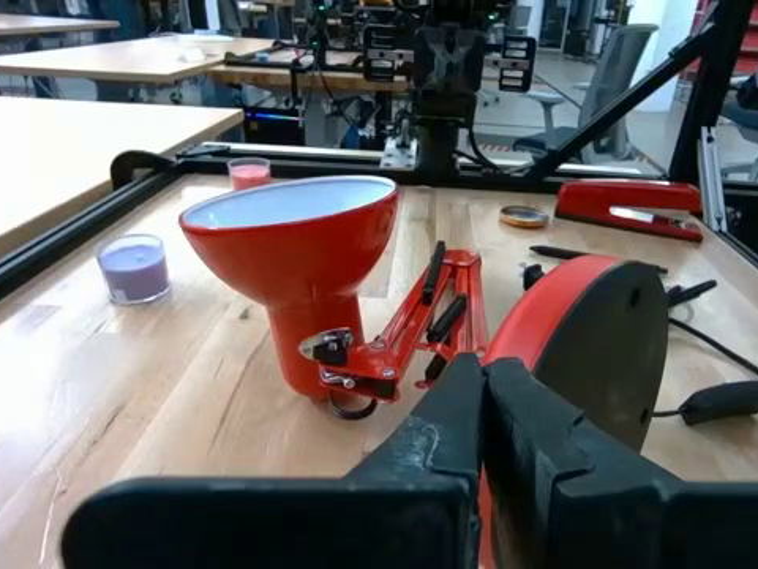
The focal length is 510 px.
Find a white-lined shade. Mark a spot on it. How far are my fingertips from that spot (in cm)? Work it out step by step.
Where the fingertips would meet: at (485, 378), depth ≈ 11.0 cm
White-lined shade: at (310, 198), depth ≈ 29.0 cm
Ahead = object depth - fingertip depth = 29.0 - 11.0 = 18.0 cm
Right of the fingertips ≈ -8.3 cm
Down from the fingertips ≈ -7.0 cm
Total distance = √(ahead² + right² + down²) = √(18.0² + (-8.3)² + (-7.0)²) = 21.0 cm
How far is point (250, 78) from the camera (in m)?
1.953
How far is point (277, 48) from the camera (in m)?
2.518
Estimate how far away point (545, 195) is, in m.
0.748
